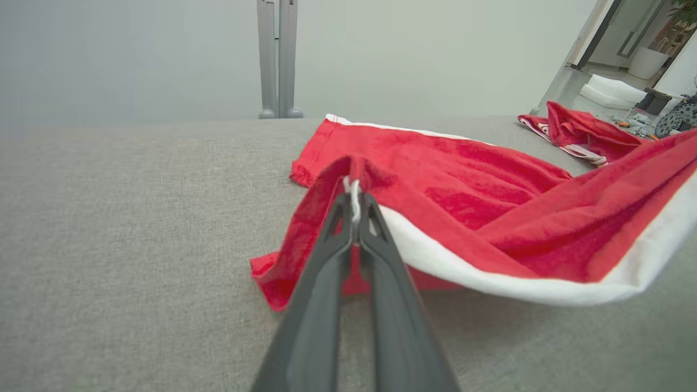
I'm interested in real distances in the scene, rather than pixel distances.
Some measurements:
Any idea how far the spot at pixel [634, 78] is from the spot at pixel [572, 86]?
2.219 metres
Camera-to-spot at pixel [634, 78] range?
3.650 metres
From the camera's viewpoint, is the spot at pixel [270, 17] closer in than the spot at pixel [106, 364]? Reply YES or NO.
NO
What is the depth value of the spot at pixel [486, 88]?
0.878 metres
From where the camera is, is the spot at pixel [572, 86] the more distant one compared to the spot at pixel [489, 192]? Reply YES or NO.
YES
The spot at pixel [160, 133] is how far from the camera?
0.291 metres
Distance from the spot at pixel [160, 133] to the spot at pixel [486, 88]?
0.936 metres
